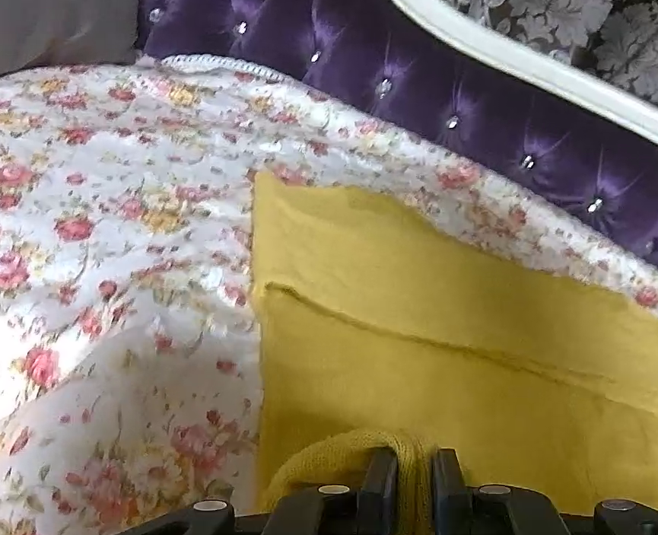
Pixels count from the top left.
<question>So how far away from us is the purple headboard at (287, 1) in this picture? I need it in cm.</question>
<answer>62.1 cm.</answer>
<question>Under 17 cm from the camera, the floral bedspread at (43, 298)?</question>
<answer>No.</answer>
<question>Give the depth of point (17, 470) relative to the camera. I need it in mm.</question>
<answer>177 mm.</answer>
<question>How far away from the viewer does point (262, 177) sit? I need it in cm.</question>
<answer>42.0 cm.</answer>
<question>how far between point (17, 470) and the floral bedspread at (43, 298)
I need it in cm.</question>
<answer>11.5 cm.</answer>
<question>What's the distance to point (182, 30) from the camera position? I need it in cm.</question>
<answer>63.4 cm.</answer>
